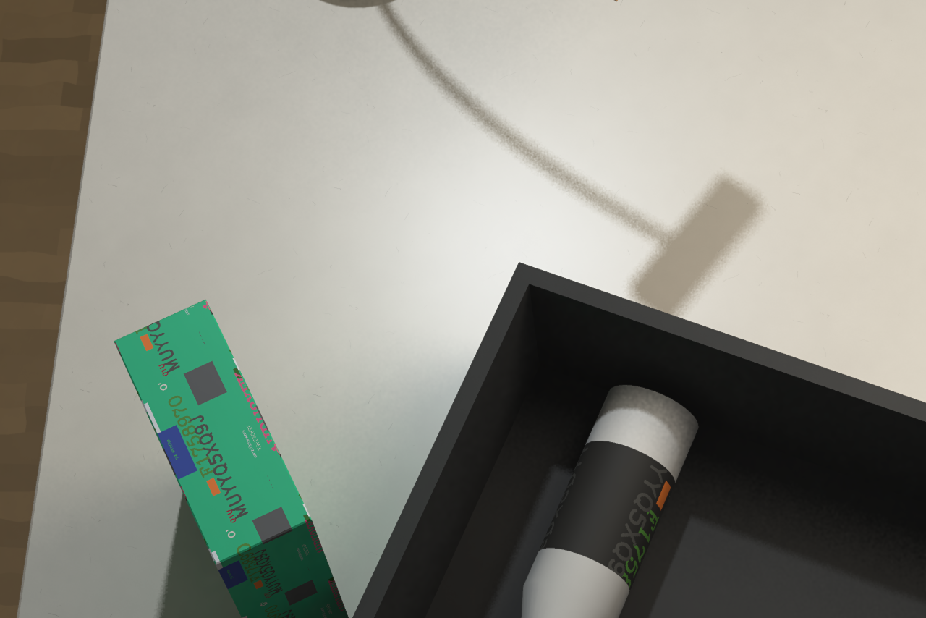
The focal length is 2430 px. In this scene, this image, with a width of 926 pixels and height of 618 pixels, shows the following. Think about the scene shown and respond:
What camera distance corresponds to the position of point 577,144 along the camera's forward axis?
5.374ft

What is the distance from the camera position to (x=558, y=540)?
1.45m

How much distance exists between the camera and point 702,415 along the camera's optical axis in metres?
1.52

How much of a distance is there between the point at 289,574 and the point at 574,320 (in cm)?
25.2

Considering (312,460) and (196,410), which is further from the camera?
(312,460)

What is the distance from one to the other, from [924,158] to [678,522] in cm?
30.7

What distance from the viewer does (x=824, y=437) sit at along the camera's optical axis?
147.7 cm

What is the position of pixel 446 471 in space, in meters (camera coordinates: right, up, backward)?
(-0.010, -0.095, -1.421)

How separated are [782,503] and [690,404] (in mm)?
83

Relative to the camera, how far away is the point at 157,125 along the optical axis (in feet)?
5.49

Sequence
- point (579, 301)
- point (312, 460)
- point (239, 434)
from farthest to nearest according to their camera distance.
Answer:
point (312, 460)
point (579, 301)
point (239, 434)

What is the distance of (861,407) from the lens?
1.42 metres

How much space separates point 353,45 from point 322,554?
0.47m

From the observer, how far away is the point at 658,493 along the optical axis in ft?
4.82

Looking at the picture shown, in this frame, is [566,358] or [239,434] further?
[566,358]

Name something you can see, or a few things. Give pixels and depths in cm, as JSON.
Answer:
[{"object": "box", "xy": [229, 468], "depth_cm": 131.8}]

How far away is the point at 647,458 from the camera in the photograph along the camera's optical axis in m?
1.47

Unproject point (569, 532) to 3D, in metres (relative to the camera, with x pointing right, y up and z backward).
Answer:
(0.064, -0.133, -1.450)
